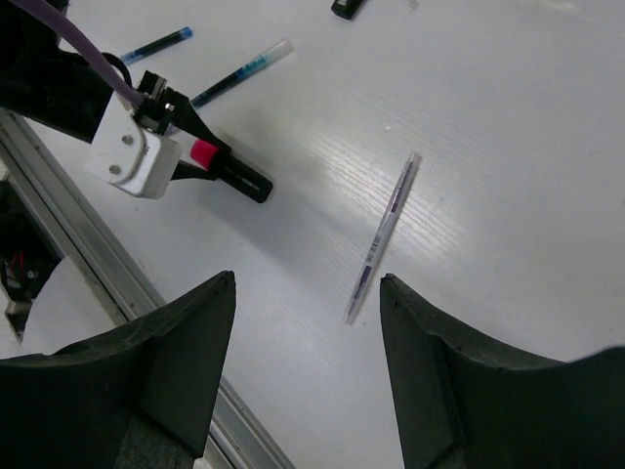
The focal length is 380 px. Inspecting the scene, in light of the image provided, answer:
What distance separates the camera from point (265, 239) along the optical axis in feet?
1.219

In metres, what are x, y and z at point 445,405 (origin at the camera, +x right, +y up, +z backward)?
(0.023, -0.032, -0.069)

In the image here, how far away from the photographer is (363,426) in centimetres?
30.8

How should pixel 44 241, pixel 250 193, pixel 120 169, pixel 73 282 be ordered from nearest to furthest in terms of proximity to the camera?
pixel 120 169 → pixel 250 193 → pixel 73 282 → pixel 44 241

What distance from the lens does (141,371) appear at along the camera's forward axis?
0.239 feet

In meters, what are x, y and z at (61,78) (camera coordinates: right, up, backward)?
(-0.182, 0.107, -0.266)

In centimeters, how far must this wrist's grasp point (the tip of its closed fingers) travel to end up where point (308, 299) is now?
19.9

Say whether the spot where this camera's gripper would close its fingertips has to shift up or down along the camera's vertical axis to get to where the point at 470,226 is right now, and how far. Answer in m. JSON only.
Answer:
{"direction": "up", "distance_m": 0.023}

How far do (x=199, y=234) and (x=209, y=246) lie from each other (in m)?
0.019

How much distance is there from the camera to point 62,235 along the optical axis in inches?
19.88

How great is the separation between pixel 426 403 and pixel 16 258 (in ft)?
2.044

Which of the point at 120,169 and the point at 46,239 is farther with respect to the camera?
the point at 46,239

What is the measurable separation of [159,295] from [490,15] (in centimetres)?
41.6

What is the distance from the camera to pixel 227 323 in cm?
13.6

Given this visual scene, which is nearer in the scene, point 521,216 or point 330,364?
point 521,216

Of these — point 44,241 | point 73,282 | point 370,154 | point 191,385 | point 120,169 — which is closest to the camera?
point 191,385

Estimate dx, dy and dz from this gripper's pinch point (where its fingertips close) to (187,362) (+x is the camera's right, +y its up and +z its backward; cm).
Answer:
(-2.8, -1.4, 5.2)

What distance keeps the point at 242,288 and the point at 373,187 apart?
0.160 m

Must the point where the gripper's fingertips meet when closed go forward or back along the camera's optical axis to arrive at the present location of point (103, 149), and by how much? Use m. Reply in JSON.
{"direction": "forward", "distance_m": 0.082}

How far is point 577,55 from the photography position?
11.04 inches

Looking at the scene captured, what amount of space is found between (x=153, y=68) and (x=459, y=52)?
14.36 inches

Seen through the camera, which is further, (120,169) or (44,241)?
(44,241)

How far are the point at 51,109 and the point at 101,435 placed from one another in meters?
0.287

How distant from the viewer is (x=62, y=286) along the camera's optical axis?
1.576 feet

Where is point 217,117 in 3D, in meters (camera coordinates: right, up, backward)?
(-0.114, 0.125, -0.419)

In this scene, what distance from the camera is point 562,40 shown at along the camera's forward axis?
286 millimetres

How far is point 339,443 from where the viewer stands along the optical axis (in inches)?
12.39
